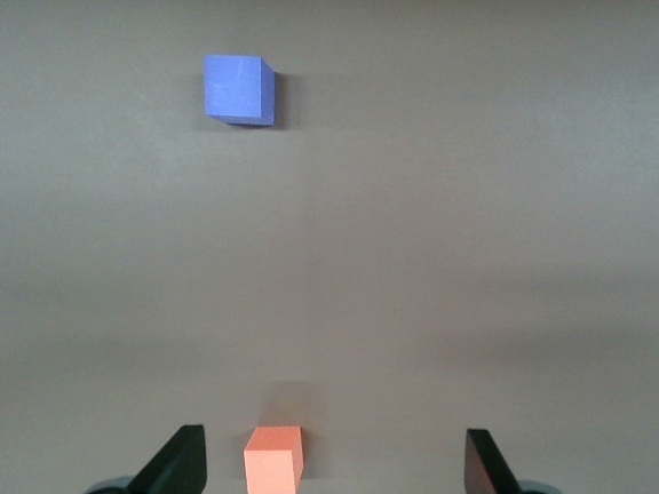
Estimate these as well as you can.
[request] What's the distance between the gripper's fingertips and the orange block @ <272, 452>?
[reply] 0.425m.
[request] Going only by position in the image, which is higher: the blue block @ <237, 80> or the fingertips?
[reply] The blue block @ <237, 80>.
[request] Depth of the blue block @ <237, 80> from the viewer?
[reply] 0.458m.
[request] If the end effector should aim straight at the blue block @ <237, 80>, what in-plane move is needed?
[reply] Left: 0.123m and up: 0.228m.
